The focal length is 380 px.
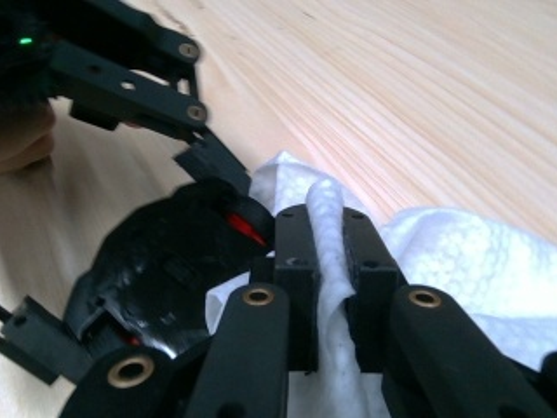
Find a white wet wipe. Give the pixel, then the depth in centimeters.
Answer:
(469,262), 12.8 centimeters

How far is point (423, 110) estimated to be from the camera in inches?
8.20

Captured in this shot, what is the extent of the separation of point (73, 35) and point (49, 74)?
0.71 inches

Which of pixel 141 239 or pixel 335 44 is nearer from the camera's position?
pixel 141 239

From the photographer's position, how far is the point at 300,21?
0.262m

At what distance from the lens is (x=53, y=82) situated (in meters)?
0.113

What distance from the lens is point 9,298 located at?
0.147m

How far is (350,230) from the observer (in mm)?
91

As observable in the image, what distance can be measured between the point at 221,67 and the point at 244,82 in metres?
0.022

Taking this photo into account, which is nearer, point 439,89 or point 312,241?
point 312,241

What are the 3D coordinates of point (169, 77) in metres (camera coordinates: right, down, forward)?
(-0.040, -0.048, 0.139)

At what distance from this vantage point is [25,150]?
147 millimetres

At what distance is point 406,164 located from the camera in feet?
0.609

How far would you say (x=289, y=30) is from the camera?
0.256 meters

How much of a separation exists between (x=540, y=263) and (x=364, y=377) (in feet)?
0.294

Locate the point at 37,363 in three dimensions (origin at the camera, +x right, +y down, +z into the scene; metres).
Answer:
(-0.067, 0.043, 0.105)

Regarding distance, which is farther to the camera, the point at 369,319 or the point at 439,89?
the point at 439,89

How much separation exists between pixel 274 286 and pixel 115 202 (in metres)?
0.126
